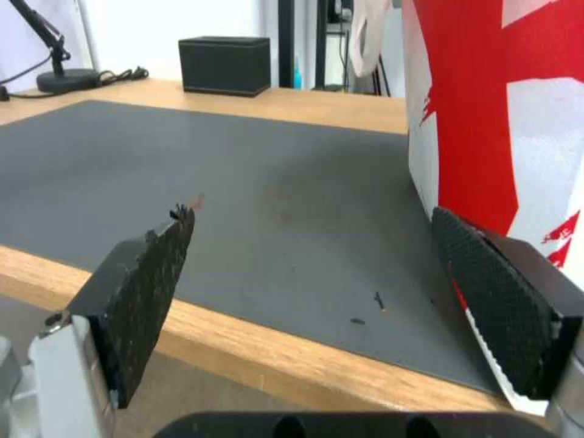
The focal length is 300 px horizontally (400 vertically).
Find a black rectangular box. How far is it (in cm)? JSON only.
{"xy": [218, 64], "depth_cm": 71.8}
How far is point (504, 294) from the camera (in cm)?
8.6
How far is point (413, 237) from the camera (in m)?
0.300
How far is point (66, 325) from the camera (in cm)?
6.7
